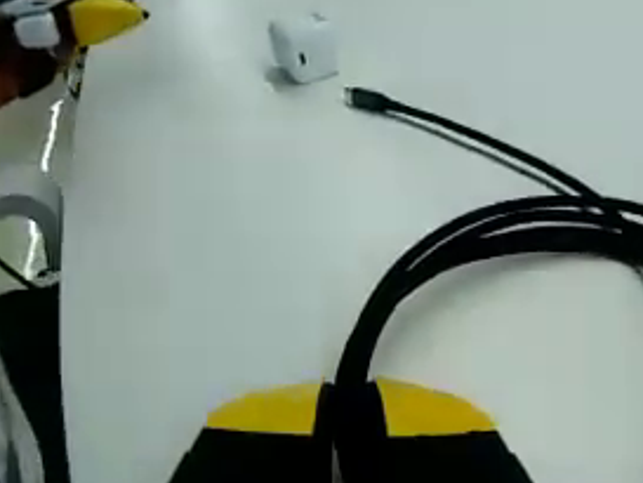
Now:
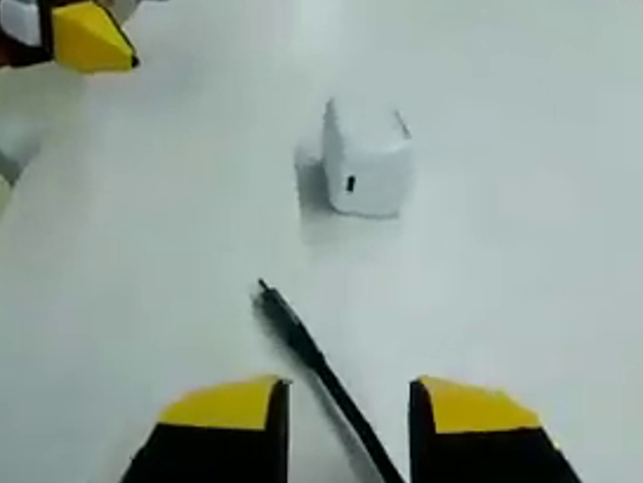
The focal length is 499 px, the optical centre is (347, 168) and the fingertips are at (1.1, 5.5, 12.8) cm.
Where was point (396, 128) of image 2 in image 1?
[314, 19]
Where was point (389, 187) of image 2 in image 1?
[327, 53]
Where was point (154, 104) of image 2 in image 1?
[143, 89]
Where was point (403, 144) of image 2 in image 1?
[324, 24]
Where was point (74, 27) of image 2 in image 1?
[89, 10]
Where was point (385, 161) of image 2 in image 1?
[317, 35]
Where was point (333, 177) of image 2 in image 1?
[290, 66]
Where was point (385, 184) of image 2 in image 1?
[323, 50]
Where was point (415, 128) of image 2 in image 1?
[329, 16]
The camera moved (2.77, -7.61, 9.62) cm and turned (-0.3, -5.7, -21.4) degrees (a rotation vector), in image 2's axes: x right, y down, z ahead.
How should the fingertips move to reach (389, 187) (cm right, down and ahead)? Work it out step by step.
Same point in image 1: (327, 53)
Lens distortion: small
Corrected for the turn = (327, 53) rotated by (0.3, 5.7, 21.4) degrees = (420, 60)
Parallax in y = 60 - 187 = -127 px
Pixels from centre = 60 - 168 = -108 px
Depth = (focal length * move down - pixels from centre * move ahead) / parallax = (499 * (-7.61) - (-108) * 9.62) / (-127) = (-3797.39 - (-1038.96)) / (-127) = -2758.43 / (-127) = 21.7 cm
Right of the camera = (x - centre x) * depth / focal length = (389 - 347) * 21.7 / 499 = 1.8 cm
Down from the camera = (y - centre y) * depth / focal length = (187 - 168) * 21.7 / 499 = 0.8 cm
From the fingertips = (right, down, depth) - fingertips = (1.8, 0.8, 21.7) - (1.1, 5.5, 12.8) = (0.7, -4.7, 8.9) cm
Between the fingers? no
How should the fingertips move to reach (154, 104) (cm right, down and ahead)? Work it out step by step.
Same point in image 1: (143, 89)
Lens distortion: significant, but it mostly cancels in the depth
Corrected for the turn = (143, 89) rotated by (0.3, 5.7, 21.4) degrees = (239, 31)
Parallax in x = 239 - 154 = 85 px
Pixels from centre = 239 - 347 = -108 px
Depth = (focal length * move right - pixels from centre * move ahead) / parallax = (499 * 2.77 - (-108) * 9.62) / 85 = (1382.23 - (-1038.96)) / 85 = 2421.19 / 85 = 28.5 cm
Right of the camera ≈ -11.7 cm
Down from the camera ≈ -3.9 cm
From the fingertips = (right, down, depth) - fingertips = (-11.7, -3.9, 28.5) - (1.1, 5.5, 12.8) = (-12.8, -9.4, 15.7) cm
Between the fingers? no
